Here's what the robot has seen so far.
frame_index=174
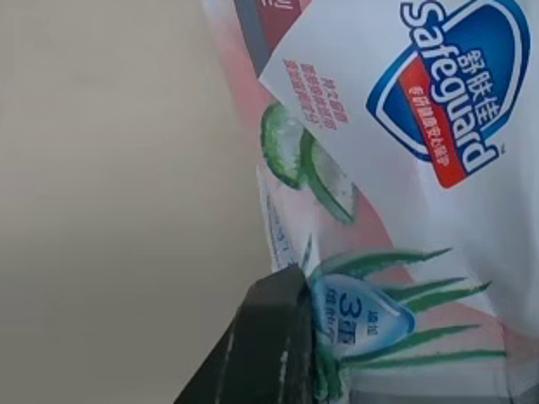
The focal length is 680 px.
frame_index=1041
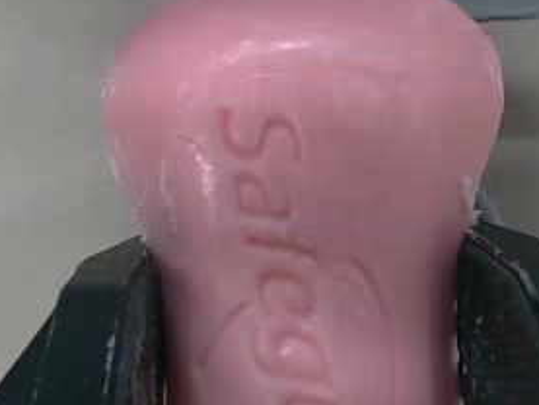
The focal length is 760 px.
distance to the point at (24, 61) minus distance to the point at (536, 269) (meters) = 0.072
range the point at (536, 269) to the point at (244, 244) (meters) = 0.029
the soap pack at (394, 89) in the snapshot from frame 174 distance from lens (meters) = 0.082
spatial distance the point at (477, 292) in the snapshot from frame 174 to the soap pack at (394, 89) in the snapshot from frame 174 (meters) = 0.026
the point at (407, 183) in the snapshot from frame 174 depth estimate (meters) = 0.079
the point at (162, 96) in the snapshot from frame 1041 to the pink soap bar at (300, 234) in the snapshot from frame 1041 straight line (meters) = 0.020
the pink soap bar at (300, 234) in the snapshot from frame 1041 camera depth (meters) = 0.079
